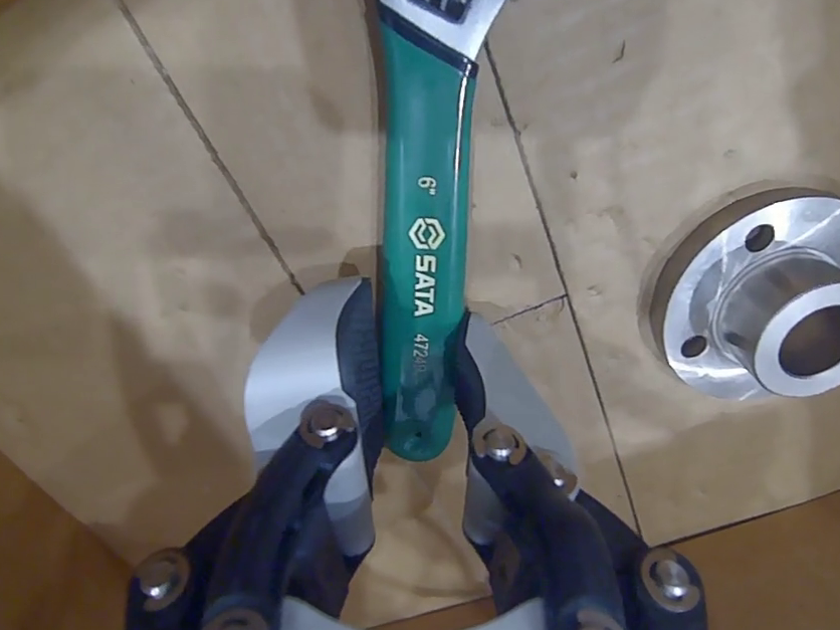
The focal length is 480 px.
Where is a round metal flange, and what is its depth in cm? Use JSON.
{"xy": [770, 299], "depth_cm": 10.3}
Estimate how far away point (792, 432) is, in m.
0.147
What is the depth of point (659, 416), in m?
0.144
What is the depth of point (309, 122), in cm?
10.4
